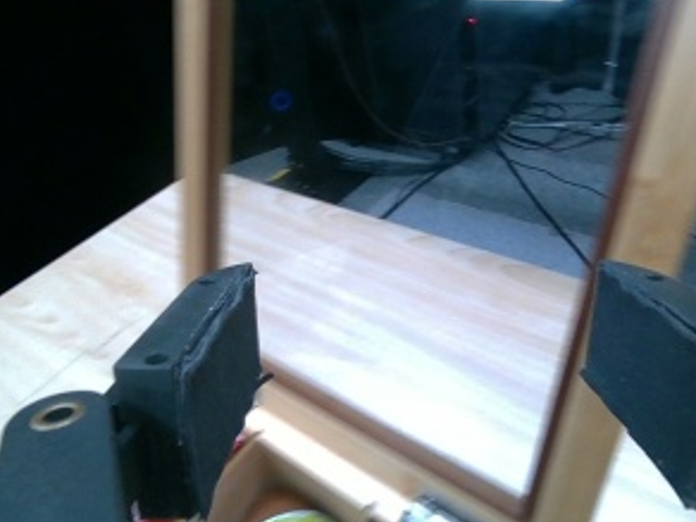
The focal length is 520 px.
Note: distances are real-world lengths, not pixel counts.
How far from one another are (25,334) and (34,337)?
0.01m

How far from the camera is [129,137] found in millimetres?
1199

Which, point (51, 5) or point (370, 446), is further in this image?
point (51, 5)

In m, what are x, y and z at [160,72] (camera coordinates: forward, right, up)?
(1.202, -0.425, 0.431)

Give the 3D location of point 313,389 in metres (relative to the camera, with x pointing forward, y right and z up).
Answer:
(0.255, -0.016, -0.063)

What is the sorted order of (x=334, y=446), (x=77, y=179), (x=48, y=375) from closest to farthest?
(x=334, y=446)
(x=48, y=375)
(x=77, y=179)

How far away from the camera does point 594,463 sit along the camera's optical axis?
17.2cm

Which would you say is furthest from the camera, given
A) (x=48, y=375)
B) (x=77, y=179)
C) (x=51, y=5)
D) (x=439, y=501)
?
(x=77, y=179)

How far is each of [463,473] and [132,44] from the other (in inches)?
47.08

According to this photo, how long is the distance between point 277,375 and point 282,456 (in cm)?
3.9

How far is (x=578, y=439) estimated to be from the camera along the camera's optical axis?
17.1cm

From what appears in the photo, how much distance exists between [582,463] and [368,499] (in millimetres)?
95

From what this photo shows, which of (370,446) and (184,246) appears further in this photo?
(184,246)

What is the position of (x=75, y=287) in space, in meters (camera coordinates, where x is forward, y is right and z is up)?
(0.507, -0.259, -0.025)

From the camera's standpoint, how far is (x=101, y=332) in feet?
1.48

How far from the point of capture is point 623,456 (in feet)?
0.94

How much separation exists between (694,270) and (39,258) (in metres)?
1.51

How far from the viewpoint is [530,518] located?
19.1cm

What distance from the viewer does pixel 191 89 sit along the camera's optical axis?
0.25 metres

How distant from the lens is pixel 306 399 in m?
0.25

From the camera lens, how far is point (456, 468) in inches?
8.38

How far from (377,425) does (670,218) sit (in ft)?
0.49
